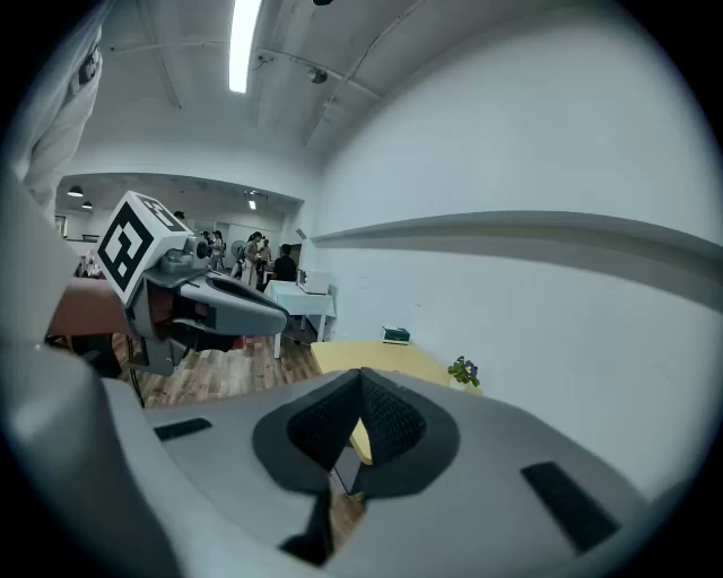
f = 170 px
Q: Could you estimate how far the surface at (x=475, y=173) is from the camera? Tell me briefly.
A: The surface at (x=475, y=173) has a depth from the camera of 23.3 inches.
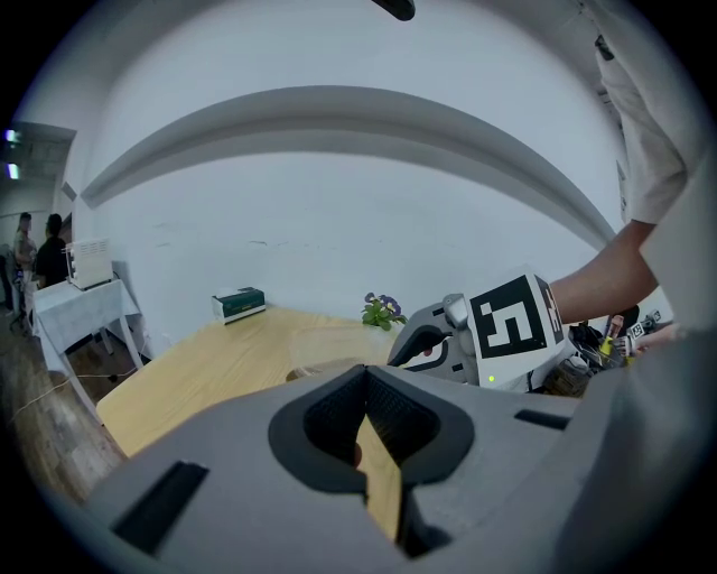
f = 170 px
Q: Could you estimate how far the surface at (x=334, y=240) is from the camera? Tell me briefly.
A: The surface at (x=334, y=240) has a depth from the camera of 22.4 inches.
